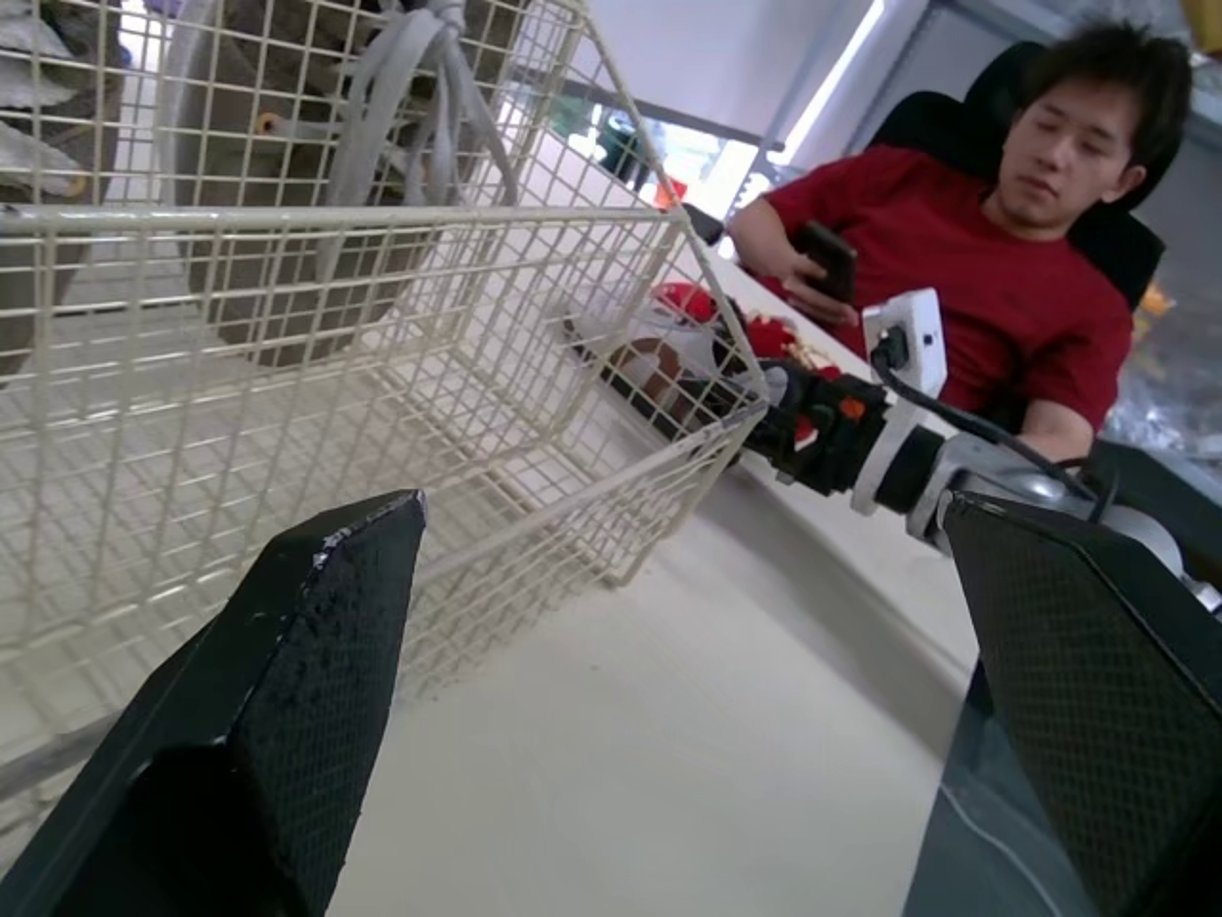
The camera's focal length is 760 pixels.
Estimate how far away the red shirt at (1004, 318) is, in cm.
105.8
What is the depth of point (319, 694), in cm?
6.9
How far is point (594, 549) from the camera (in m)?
0.359
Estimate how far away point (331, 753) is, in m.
0.071
